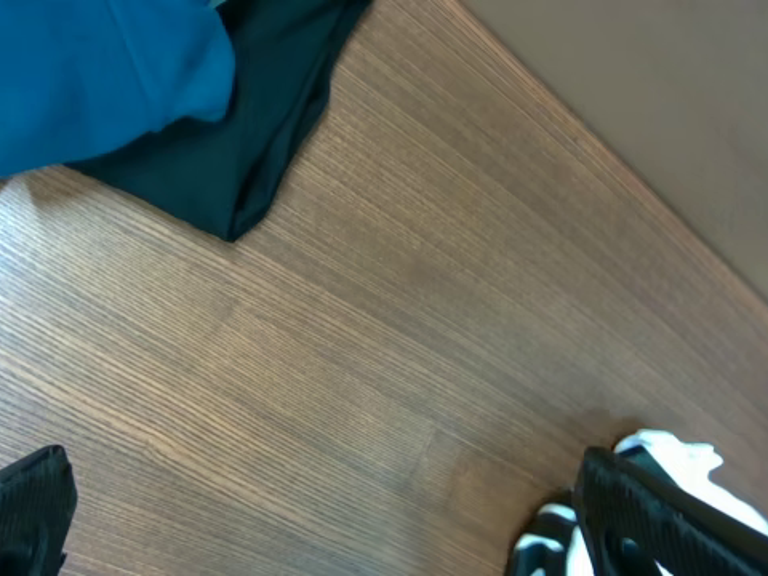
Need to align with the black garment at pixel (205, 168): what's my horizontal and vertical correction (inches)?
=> 2.5 inches left / 0.4 inches up
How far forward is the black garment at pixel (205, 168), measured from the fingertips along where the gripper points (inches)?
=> 7.8 inches
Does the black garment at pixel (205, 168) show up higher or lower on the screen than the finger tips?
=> higher
